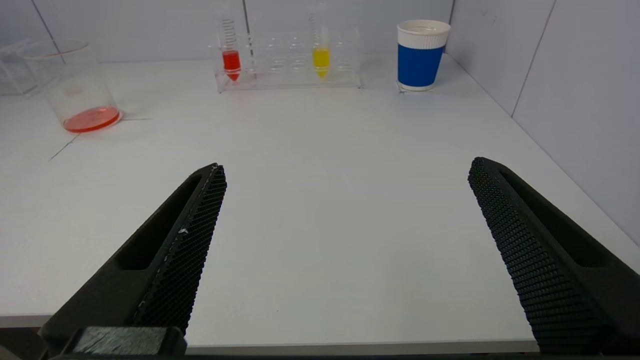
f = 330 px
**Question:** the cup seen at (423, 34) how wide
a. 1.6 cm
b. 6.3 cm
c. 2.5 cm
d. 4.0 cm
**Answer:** b

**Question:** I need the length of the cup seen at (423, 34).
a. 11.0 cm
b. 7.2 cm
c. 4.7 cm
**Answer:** a

